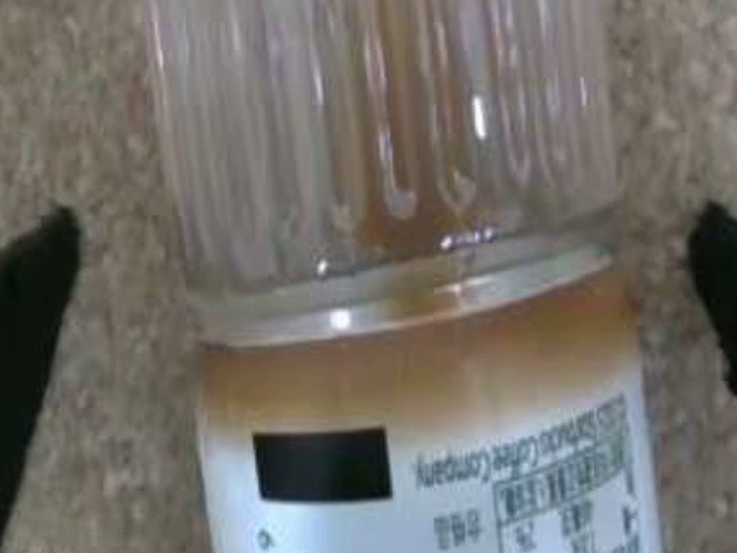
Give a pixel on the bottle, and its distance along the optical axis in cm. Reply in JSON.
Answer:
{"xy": [379, 66], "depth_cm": 8.9}

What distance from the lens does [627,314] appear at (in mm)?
94

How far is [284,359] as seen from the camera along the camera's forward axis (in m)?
0.084

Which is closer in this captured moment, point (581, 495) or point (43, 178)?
point (581, 495)

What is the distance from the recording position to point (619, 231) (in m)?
0.130

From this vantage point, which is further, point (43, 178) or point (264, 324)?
point (43, 178)

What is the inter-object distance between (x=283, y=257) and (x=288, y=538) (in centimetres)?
2.2

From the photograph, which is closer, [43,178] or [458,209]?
[458,209]

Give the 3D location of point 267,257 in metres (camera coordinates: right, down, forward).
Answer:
(-0.011, -0.002, 0.089)

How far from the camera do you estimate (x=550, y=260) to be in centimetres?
8.7

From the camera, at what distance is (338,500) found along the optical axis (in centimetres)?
8.2

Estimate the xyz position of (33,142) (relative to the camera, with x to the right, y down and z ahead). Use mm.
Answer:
(-58, -18, 142)

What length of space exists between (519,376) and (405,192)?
0.018 metres

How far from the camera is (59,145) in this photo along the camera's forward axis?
141 millimetres

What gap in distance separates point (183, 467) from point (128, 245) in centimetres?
3.0

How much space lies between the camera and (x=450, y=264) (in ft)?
0.277

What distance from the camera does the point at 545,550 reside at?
0.083 metres
